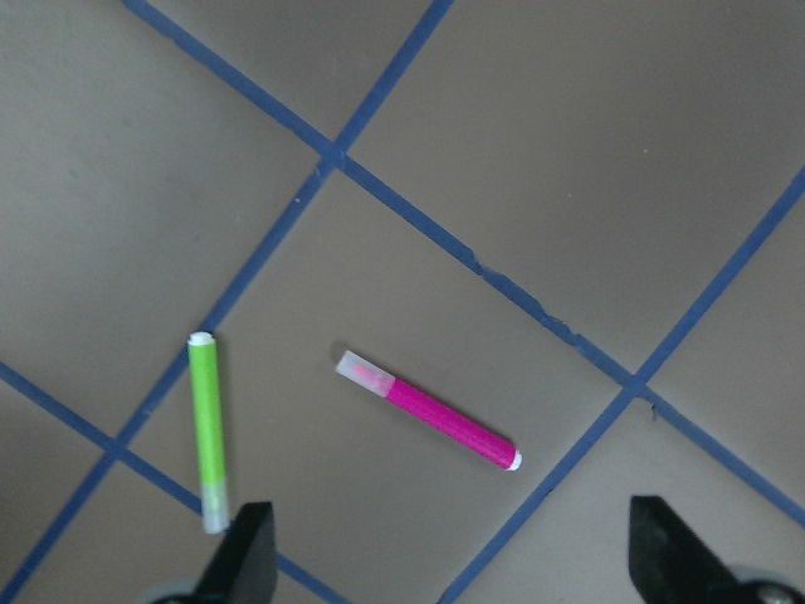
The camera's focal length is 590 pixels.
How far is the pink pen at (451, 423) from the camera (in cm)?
37.6
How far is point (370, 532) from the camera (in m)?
0.392
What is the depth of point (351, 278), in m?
0.364
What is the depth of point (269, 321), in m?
0.369
